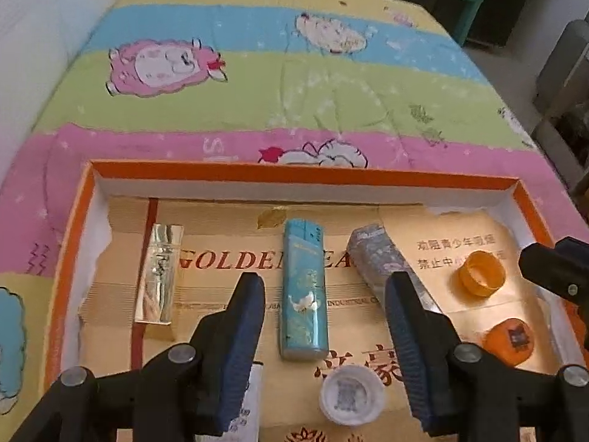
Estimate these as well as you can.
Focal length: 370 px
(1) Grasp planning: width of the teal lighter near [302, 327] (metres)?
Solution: 0.022 m
